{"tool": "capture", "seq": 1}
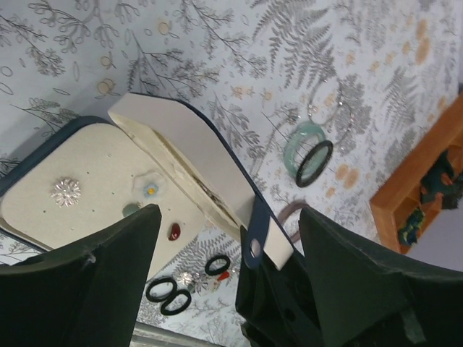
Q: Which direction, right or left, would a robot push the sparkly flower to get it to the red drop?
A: right
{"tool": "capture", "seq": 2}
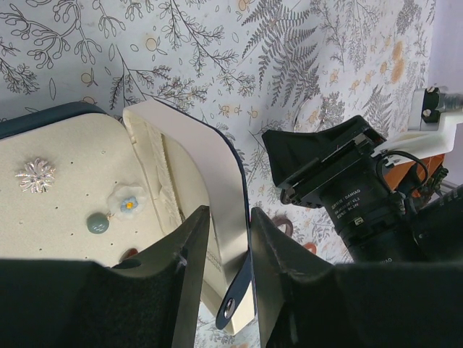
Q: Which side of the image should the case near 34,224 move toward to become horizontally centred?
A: right
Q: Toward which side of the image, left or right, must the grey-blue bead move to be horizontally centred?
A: right
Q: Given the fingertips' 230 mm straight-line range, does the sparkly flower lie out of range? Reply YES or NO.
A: NO.
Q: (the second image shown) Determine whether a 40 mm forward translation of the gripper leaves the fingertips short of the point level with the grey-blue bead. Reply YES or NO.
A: NO.
